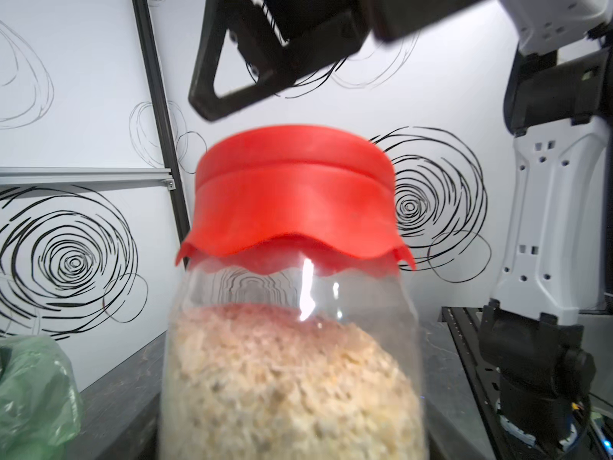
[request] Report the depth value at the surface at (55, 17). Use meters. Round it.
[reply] Close to 0.52 meters.
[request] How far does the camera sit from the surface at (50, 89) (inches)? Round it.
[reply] Its depth is about 20 inches.
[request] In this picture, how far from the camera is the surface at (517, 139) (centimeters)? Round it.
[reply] Looks like 31 centimeters.
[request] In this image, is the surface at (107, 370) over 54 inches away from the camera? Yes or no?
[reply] No
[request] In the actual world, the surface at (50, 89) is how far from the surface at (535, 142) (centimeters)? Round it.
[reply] About 84 centimeters apart.
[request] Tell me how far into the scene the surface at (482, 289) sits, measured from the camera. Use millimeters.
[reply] Estimated at 615 millimeters.
